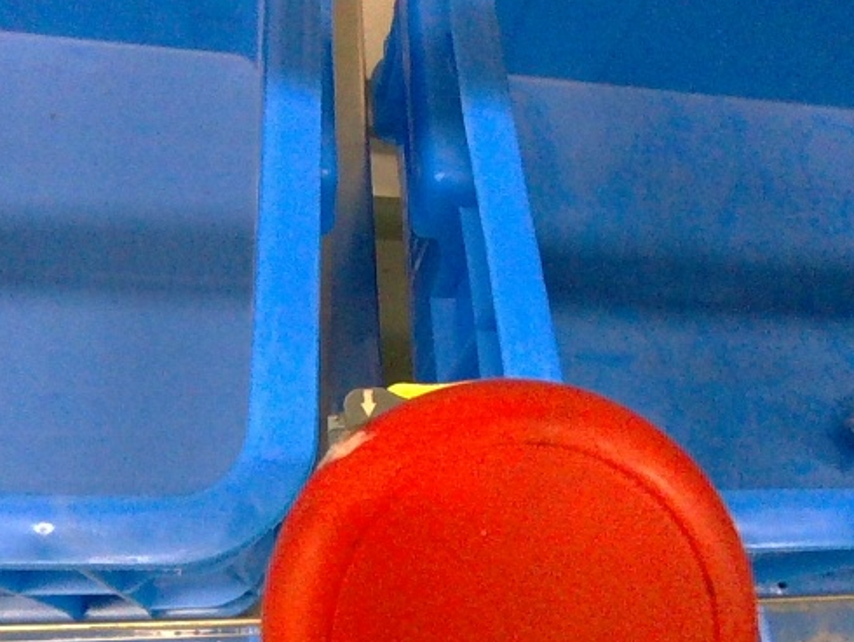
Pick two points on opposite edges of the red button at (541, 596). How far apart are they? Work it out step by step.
Real span ≈ 4.2 cm
Endpoints: (264, 596), (755, 596)
Apparent span = 755 − 264 = 491 px
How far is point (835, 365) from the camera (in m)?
0.387
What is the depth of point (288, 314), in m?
0.160
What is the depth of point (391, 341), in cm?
32.4
